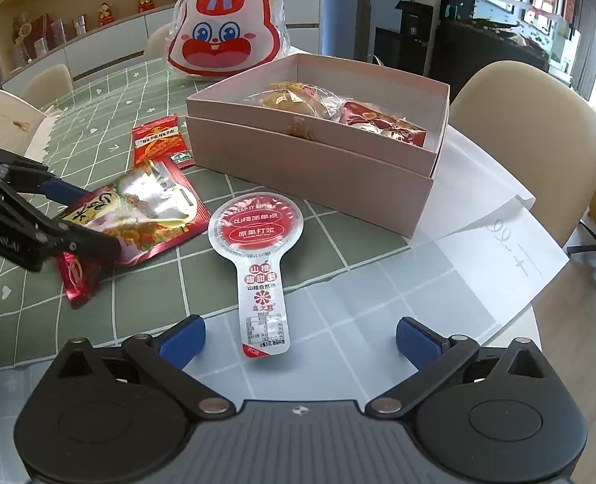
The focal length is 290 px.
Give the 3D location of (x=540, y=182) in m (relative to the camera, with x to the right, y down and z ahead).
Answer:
(0.463, -0.119, 0.407)

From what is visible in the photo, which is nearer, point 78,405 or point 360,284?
point 78,405

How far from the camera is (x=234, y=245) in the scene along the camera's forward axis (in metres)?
0.174

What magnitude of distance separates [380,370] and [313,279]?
2.61 inches

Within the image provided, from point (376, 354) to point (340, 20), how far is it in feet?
11.572

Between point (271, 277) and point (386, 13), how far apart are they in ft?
10.114

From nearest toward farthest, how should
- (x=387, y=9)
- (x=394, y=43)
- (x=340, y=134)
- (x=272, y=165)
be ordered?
1. (x=340, y=134)
2. (x=272, y=165)
3. (x=394, y=43)
4. (x=387, y=9)

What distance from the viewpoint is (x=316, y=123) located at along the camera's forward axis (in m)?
0.172

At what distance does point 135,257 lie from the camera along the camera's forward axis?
17.8 centimetres

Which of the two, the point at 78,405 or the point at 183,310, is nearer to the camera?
the point at 78,405

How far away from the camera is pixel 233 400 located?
12.6 centimetres

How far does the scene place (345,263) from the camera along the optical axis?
18.1 centimetres

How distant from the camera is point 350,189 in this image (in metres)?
0.193

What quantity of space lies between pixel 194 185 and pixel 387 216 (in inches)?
6.30

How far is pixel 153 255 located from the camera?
183 mm

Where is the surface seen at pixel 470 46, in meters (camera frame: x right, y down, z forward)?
(1.184, -1.369, 1.417)

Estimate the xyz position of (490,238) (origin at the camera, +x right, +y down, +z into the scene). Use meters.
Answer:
(0.153, -0.004, 0.197)

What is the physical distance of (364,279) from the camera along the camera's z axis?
0.173 m

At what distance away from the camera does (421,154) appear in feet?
0.502

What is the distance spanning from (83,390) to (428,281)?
18.2 centimetres

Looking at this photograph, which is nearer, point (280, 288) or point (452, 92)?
point (280, 288)

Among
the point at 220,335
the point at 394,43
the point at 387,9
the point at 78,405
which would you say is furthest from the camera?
the point at 387,9

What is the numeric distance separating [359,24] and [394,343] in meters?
3.352
